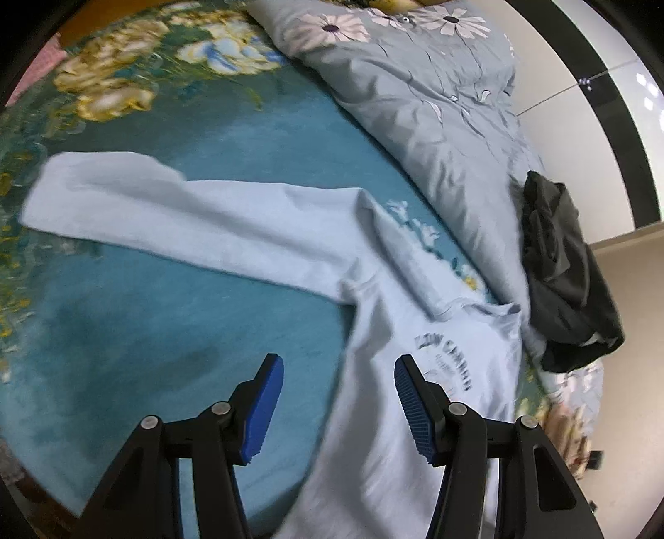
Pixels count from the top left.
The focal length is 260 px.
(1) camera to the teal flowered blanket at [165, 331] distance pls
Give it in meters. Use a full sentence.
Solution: Looking through the camera, the teal flowered blanket at [165, 331] is about 0.160 m away.
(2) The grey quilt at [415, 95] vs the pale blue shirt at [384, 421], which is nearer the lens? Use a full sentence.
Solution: Between the grey quilt at [415, 95] and the pale blue shirt at [384, 421], the one that comes first in depth is the pale blue shirt.
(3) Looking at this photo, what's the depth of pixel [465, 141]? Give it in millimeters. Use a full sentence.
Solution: The z-distance from the camera to pixel [465, 141] is 361 mm.
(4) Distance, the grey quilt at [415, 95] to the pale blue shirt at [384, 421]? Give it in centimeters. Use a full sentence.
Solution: In the real scene, the grey quilt at [415, 95] and the pale blue shirt at [384, 421] are separated by 40.9 cm, point to point.
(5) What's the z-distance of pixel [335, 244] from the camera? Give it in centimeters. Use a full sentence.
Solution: Looking through the camera, pixel [335, 244] is about 24.2 cm away.
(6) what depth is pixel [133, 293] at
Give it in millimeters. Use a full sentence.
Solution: The estimated depth of pixel [133, 293] from the camera is 151 mm.
